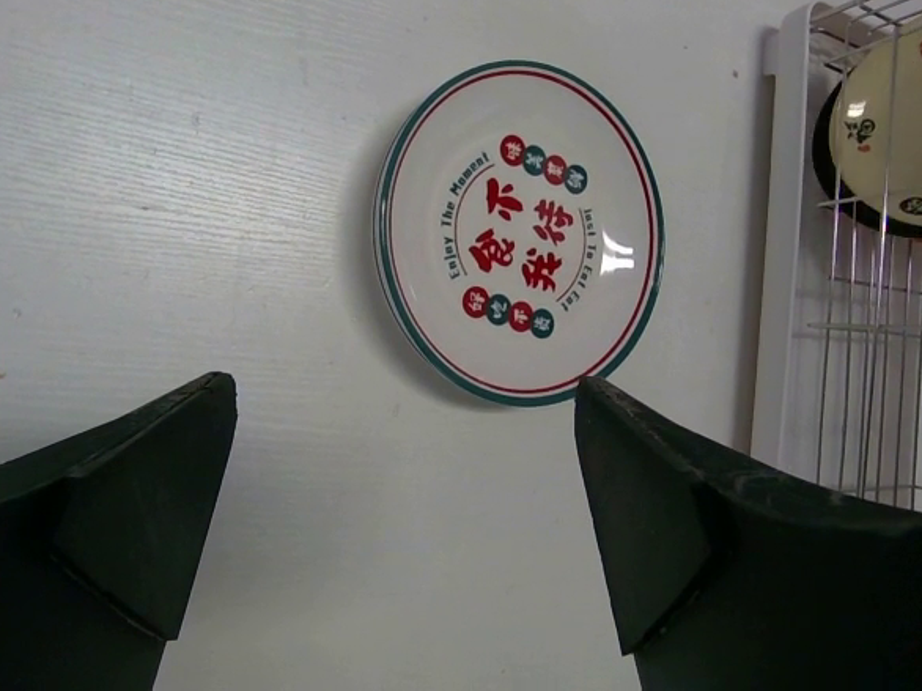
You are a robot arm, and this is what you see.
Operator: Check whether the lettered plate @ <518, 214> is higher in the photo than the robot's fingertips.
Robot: yes
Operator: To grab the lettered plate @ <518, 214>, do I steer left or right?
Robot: right
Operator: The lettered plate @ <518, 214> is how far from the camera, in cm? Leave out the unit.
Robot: 37.4
